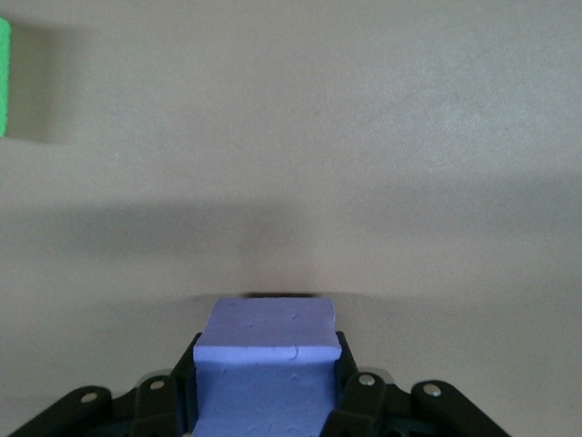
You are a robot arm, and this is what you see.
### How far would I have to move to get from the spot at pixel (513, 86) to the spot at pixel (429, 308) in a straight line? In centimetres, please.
12.5 cm

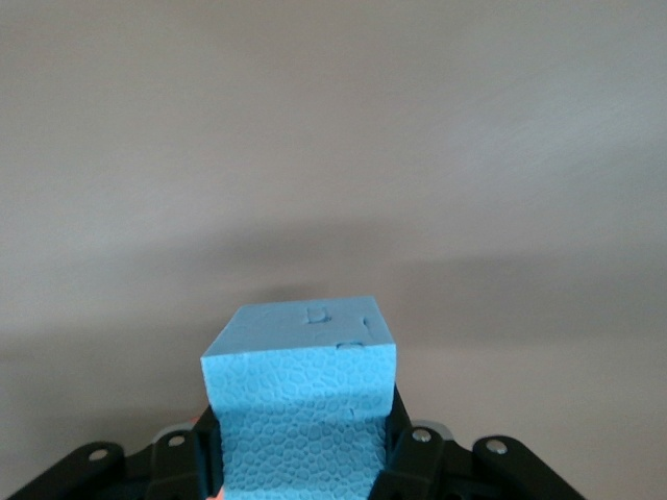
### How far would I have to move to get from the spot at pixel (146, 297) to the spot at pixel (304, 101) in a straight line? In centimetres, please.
19.0 cm

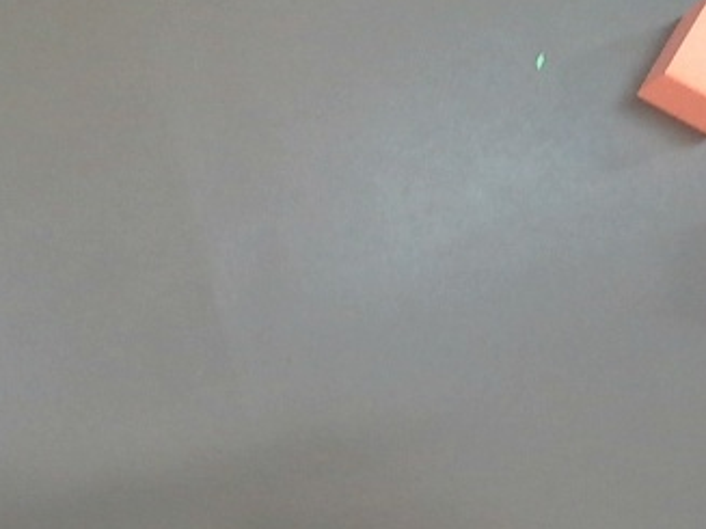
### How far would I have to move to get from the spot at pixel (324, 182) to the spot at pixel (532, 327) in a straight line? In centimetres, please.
18.1 cm

